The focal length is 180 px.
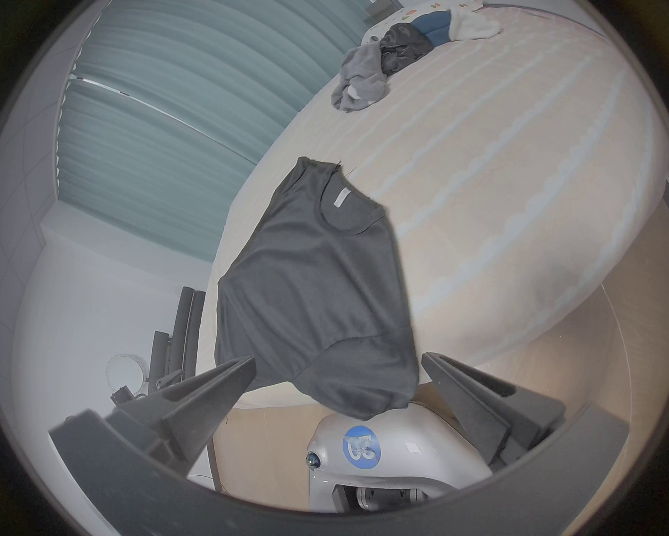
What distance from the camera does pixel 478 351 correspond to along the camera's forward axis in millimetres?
115

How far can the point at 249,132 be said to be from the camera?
47.18 inches

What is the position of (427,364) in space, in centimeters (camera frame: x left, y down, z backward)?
(-5.0, 5.1, -8.2)

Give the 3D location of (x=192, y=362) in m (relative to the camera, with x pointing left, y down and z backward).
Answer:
(1.584, 1.058, -1.553)

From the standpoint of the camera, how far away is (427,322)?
0.141 m

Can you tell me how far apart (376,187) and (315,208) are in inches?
4.88

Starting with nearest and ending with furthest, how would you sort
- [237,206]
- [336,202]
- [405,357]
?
[405,357], [336,202], [237,206]

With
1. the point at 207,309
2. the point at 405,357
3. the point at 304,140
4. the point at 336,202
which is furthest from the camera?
the point at 207,309

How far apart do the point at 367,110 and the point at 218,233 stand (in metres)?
2.220

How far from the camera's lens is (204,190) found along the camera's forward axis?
149.2cm

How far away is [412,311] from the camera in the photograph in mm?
153

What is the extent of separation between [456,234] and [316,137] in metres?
0.521

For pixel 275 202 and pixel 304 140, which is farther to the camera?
pixel 304 140

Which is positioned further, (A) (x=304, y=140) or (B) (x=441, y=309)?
(A) (x=304, y=140)

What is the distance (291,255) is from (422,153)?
264mm

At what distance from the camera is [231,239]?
0.807 m

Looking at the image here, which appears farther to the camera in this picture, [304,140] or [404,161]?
[304,140]

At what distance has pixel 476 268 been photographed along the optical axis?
125 millimetres

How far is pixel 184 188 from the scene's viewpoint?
1392 millimetres

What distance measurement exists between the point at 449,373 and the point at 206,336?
2.887ft

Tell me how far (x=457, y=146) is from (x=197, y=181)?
6.721 feet

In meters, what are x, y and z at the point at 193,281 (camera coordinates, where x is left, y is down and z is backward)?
(1.890, 0.173, -2.036)

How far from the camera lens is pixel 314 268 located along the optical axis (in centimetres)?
26.7
